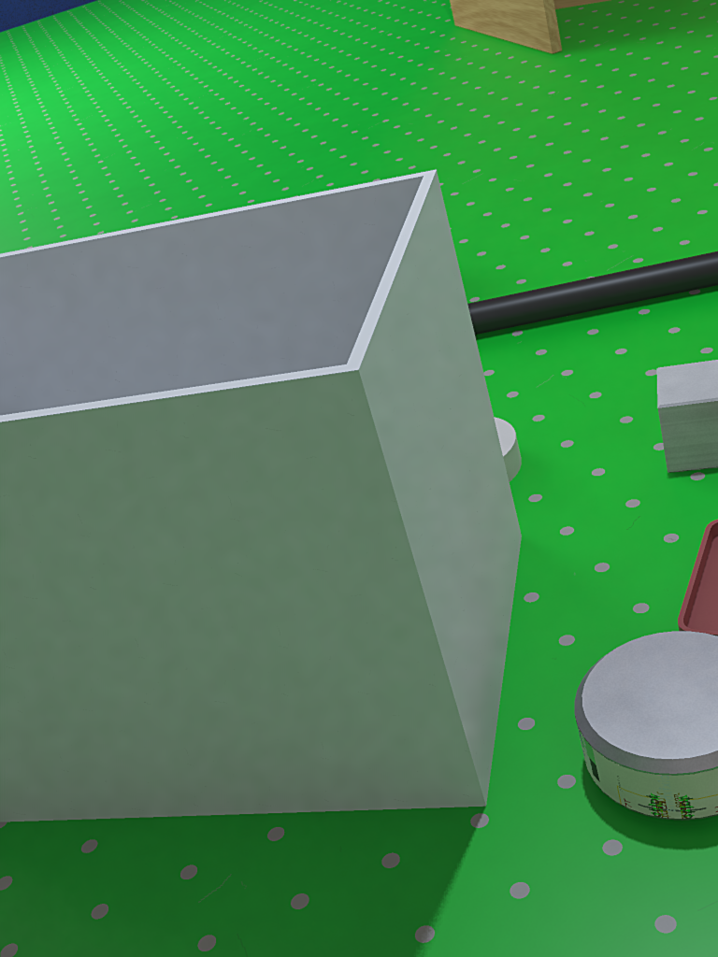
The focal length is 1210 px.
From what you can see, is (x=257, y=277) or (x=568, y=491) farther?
(x=568, y=491)

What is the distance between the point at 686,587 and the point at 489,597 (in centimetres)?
10.9

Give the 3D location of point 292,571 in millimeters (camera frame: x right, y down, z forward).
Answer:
(-26, 37, 476)

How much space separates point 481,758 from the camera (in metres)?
0.531

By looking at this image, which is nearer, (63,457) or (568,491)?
(63,457)

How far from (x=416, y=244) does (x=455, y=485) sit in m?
0.108

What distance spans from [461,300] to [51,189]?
1.185 metres

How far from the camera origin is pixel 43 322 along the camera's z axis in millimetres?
666

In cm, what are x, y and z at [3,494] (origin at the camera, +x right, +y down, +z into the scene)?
(-14.2, 0.7, 48.2)

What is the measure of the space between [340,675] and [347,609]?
0.119 ft

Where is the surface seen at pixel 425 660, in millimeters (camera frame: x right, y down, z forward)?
(27, 74, 489)

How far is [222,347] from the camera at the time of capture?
653 millimetres

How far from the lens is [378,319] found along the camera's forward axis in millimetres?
451

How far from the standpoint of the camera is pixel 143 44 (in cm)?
245.0

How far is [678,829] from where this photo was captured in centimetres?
49.4

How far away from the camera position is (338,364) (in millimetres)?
645

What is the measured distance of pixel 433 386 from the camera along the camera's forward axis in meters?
0.524

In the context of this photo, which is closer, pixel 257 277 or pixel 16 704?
pixel 16 704

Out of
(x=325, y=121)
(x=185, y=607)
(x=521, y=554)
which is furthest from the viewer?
(x=325, y=121)

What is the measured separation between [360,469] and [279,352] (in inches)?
8.66

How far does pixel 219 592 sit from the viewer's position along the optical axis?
489mm

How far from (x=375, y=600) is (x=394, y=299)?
0.390ft

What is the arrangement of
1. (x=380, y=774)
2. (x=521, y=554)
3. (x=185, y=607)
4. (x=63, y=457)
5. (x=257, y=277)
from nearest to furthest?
1. (x=63, y=457)
2. (x=185, y=607)
3. (x=380, y=774)
4. (x=257, y=277)
5. (x=521, y=554)
